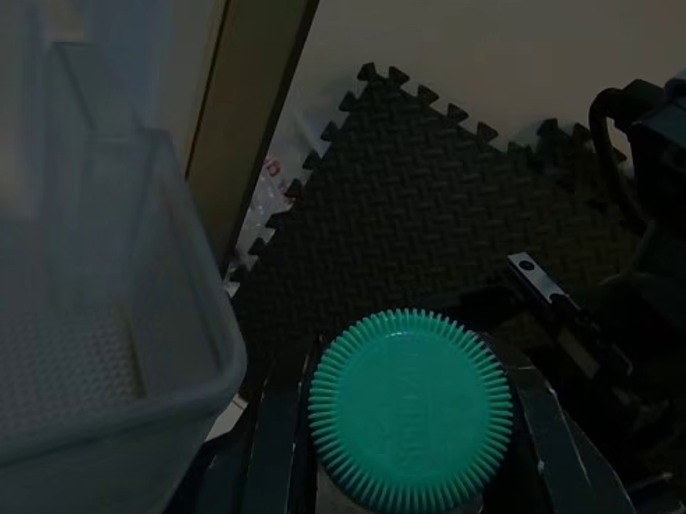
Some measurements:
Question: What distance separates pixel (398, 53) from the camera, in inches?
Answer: Its depth is about 33.8 inches.

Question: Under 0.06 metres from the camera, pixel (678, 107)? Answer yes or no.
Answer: No.

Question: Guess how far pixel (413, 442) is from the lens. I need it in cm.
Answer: The depth is 7.6 centimetres.

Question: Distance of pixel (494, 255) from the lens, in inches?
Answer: Depth: 32.2 inches.

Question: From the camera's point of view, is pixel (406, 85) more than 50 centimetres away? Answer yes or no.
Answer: Yes.

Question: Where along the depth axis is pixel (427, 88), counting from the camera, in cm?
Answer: Roughly 85.8 centimetres.

